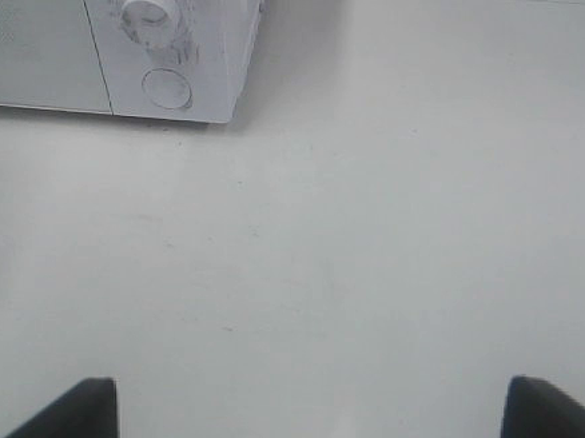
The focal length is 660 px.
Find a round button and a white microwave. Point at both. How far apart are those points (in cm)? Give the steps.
Round button: at (166, 87), depth ≈ 49.7 cm
White microwave: at (118, 36), depth ≈ 46.6 cm
Gap in the image plane ≈ 3.8 cm
Depth gap = 49.7 − 46.6 = 3.1 cm
Total distance = √(gap in the image plane² + depth gap²) = √(3.8² + 3.1²) = 4.9 cm
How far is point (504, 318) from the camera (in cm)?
43.0
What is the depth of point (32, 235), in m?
0.464
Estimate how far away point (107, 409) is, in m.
0.112
